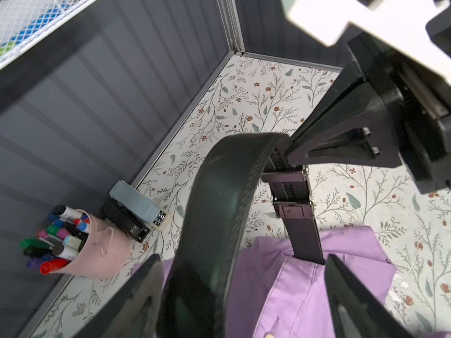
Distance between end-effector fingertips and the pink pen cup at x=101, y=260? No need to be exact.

41 centimetres

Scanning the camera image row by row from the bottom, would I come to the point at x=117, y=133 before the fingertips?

no

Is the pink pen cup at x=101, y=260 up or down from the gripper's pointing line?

down

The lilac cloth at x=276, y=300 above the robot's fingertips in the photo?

no

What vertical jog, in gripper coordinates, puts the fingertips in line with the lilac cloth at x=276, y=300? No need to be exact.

16 centimetres down

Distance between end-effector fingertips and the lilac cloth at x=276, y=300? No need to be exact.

19 centimetres

